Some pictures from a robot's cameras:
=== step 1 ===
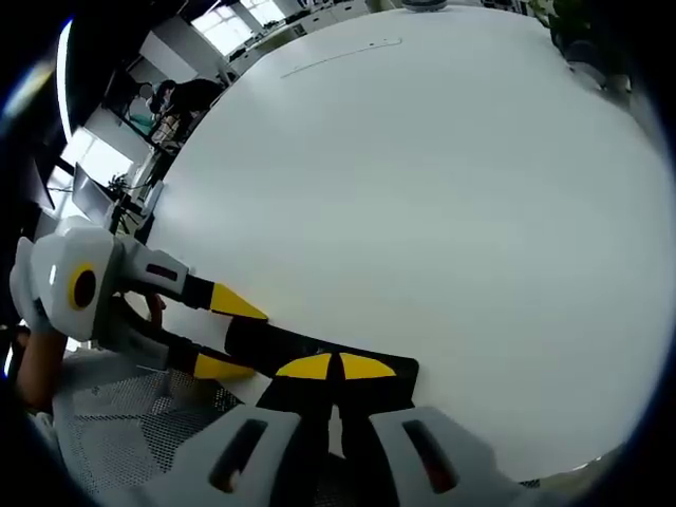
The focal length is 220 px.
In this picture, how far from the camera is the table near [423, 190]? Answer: about 15.1 cm
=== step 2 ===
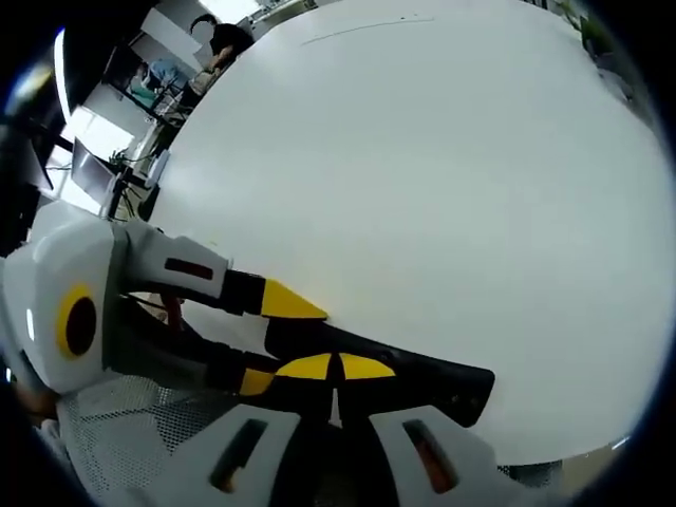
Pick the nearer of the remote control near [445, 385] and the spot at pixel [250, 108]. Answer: the remote control near [445, 385]
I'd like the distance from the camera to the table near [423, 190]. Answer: about 14.3 cm
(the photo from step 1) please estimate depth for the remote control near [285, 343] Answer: about 14.5 cm
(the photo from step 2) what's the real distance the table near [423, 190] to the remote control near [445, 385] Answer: about 12.4 cm
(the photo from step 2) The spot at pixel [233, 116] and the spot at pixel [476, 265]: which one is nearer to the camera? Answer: the spot at pixel [476, 265]
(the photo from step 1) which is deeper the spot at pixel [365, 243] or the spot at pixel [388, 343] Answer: the spot at pixel [365, 243]
